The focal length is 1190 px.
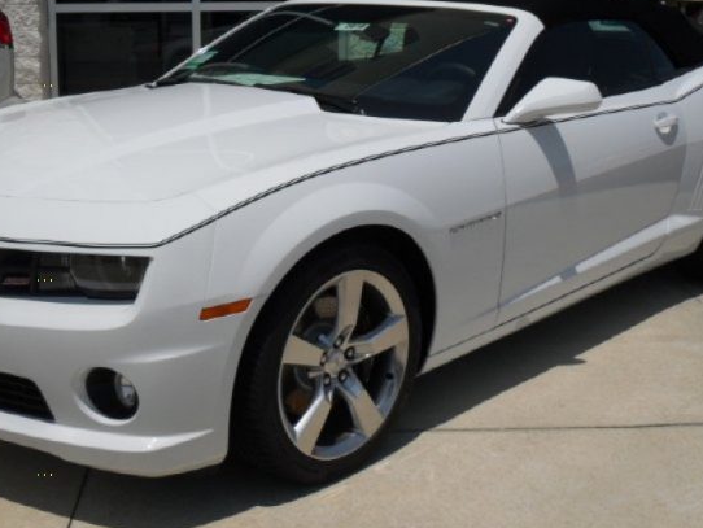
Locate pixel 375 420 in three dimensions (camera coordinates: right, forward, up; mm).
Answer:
(74, 3756, -489)

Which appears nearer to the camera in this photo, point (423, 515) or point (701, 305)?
point (423, 515)

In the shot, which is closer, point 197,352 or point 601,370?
point 197,352

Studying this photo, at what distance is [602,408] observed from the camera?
4317 mm

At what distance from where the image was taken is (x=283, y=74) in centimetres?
462

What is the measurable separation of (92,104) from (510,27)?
1621 mm

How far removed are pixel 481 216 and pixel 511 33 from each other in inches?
35.7

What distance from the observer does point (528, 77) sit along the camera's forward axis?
4.44 meters

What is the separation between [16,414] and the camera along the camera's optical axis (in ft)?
10.8

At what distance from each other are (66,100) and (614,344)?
245 centimetres

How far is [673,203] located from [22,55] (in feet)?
21.2

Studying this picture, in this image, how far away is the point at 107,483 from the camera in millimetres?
3651

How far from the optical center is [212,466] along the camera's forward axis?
141 inches

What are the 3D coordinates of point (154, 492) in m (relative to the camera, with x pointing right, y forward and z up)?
(-0.59, 3.60, -0.69)

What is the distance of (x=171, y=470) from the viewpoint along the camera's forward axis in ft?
10.6

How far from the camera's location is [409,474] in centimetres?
375

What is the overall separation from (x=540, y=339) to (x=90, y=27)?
6386 millimetres

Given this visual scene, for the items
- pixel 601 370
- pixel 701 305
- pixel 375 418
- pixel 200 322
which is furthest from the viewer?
pixel 701 305

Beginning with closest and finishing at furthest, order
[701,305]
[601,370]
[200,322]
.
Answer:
[200,322], [601,370], [701,305]

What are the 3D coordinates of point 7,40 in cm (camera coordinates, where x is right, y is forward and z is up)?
(-189, 643, 122)

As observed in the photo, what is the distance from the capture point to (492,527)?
343cm

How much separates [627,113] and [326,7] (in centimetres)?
135
